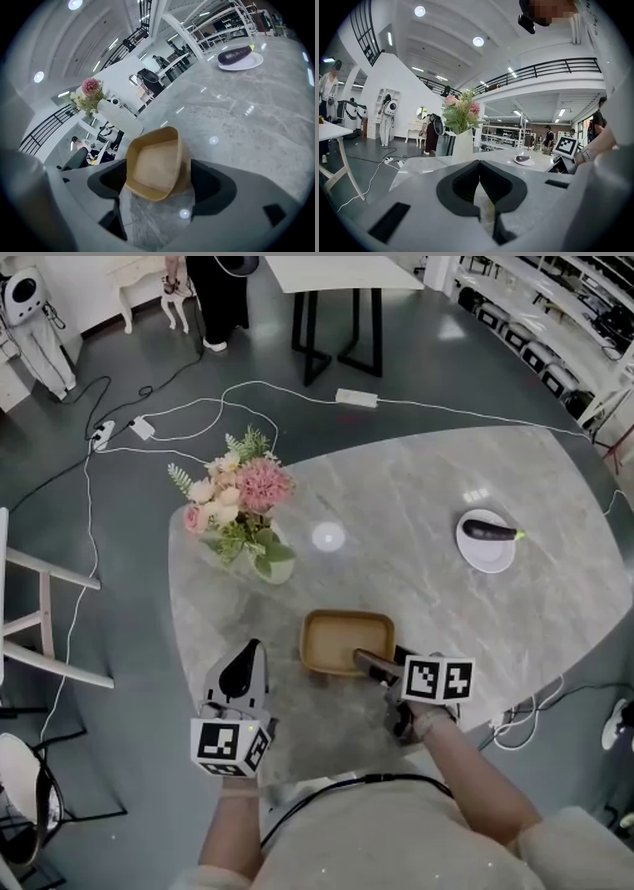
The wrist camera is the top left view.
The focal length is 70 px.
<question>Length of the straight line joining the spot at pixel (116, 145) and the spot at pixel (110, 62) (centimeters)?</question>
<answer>~477.4cm.</answer>
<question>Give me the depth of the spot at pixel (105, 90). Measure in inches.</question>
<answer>~108.4in.</answer>
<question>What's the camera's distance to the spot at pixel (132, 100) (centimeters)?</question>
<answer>~319.1cm.</answer>
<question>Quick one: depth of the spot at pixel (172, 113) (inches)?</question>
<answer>~9.4in.</answer>
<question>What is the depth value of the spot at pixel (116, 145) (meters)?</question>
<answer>~3.253m.</answer>
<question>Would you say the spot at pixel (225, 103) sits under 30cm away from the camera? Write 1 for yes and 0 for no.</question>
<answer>1</answer>
